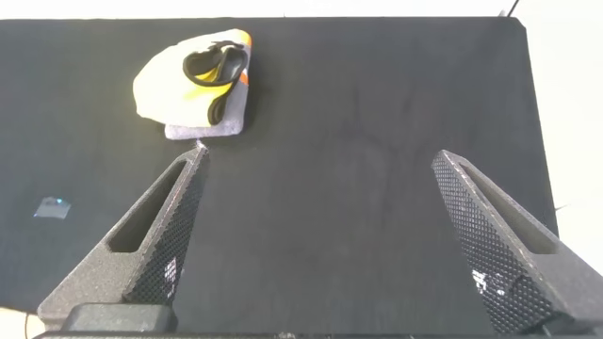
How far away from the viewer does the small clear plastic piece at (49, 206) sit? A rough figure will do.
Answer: The camera is 0.52 m from the small clear plastic piece at (49, 206).
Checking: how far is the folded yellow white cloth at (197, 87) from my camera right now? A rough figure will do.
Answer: About 0.45 m.
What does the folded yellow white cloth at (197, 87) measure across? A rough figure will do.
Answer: Probably around 0.18 m.
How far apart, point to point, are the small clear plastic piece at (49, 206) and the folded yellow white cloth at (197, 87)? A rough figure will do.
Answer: Around 0.34 m.
